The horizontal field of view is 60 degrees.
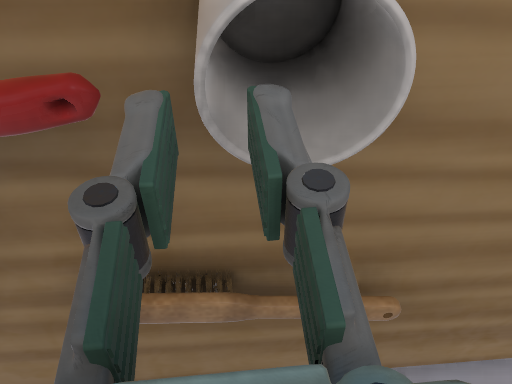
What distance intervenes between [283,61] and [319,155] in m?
0.08

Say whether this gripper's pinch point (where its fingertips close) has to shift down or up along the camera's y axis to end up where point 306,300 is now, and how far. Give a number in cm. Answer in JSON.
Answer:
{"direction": "down", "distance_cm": 3.6}

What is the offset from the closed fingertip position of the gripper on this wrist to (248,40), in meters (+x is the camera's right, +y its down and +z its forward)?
(0.009, -0.068, 0.104)

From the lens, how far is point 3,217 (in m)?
0.32

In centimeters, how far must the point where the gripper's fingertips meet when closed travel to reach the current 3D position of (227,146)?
4.0

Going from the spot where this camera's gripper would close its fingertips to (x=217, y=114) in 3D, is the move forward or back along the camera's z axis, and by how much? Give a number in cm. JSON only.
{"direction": "forward", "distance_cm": 4.1}

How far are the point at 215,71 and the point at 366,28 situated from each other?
0.07 m

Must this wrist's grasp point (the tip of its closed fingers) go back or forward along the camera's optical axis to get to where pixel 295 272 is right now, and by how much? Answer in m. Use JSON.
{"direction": "back", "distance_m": 0.026}

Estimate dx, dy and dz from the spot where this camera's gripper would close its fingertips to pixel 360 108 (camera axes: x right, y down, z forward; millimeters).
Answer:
(58, -22, 55)

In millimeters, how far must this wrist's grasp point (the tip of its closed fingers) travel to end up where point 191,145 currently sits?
159

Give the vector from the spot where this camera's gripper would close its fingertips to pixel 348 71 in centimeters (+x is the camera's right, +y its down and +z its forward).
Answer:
(5.7, -4.3, 7.4)

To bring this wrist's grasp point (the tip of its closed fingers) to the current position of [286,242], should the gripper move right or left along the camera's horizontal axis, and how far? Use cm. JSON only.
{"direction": "right", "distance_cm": 2.1}

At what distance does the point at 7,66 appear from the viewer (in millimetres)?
244

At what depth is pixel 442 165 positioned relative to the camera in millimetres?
322

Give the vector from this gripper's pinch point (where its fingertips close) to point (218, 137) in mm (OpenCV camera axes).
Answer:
(-1, -8, 36)

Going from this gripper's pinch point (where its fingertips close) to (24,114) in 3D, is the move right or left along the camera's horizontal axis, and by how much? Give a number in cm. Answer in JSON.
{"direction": "left", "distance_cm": 8.0}

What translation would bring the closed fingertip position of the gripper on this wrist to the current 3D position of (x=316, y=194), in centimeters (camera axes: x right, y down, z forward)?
(2.7, 1.4, -3.5)

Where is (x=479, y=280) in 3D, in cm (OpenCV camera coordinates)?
(21.4, 8.5, 42.8)

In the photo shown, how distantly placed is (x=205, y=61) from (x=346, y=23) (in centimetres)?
10.2

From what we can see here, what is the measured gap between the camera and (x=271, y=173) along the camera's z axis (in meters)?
0.11
